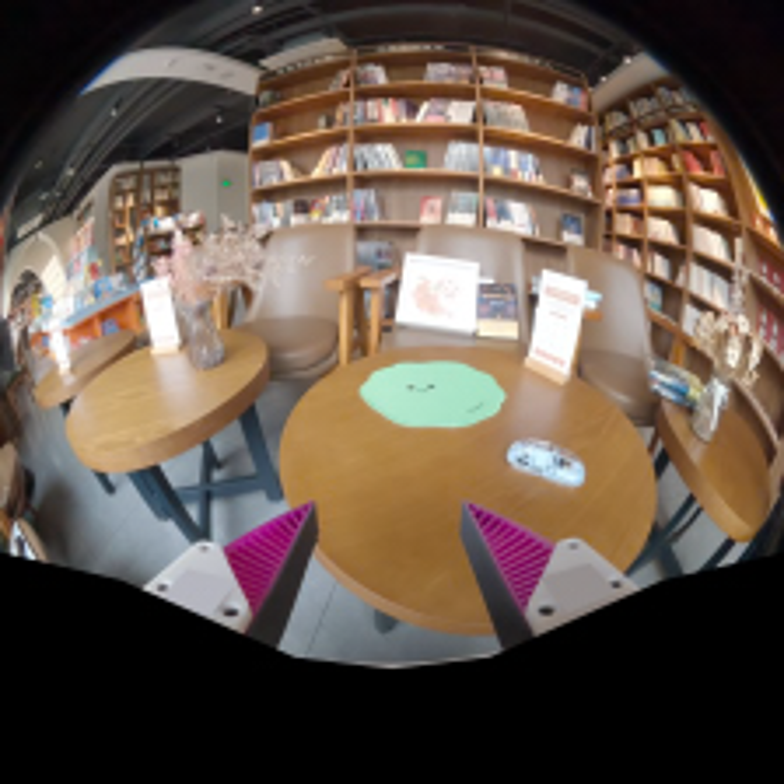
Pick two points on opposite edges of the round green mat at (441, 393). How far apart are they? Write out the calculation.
Actual size ≈ 25.4 cm
Edge pixels: (362, 393), (505, 393)
Size in the image = 505 − 362 = 143 px
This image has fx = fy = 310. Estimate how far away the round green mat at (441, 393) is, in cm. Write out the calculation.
Depth = focal length × actual size / size in the image = 310 × 25.4 / 143 = 55.1 cm
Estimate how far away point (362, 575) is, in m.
0.243
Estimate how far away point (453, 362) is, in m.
0.634
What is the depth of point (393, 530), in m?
0.290
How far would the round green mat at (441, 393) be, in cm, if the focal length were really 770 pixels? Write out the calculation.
Depth = focal length × actual size / size in the image = 770 × 25.4 / 143 = 136.8 cm
